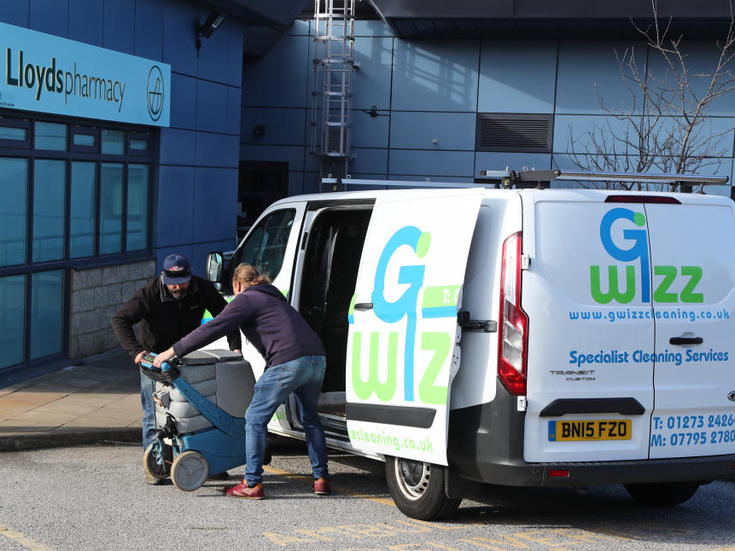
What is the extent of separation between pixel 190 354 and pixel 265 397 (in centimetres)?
64

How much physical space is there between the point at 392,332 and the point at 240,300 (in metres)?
1.13

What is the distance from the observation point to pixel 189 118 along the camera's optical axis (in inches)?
595

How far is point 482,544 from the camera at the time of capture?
19.1 feet

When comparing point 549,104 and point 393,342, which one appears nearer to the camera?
point 393,342

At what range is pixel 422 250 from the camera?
20.4 ft

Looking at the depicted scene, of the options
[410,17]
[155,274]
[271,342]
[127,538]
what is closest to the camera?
[127,538]

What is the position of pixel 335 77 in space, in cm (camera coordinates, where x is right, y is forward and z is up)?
(-68, 2153, 424)

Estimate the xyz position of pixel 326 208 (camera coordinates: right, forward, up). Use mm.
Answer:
(-304, 7479, 497)

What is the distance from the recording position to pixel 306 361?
6768mm

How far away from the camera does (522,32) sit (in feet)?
66.3

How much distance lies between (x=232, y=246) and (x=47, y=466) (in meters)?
9.78

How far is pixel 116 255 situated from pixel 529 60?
36.3ft

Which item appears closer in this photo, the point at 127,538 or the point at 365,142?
the point at 127,538

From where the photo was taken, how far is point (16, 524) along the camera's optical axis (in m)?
5.96

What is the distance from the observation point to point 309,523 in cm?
621

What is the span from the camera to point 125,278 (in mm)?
13144

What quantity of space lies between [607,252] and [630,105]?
15.4 m

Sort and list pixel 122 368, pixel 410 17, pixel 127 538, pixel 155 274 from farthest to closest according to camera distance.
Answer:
pixel 410 17
pixel 155 274
pixel 122 368
pixel 127 538

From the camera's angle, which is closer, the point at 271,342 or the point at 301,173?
the point at 271,342

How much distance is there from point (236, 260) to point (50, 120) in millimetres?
3881

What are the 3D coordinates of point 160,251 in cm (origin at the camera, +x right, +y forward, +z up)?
(-295, 1437, 35)

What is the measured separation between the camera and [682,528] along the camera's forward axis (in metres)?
6.39
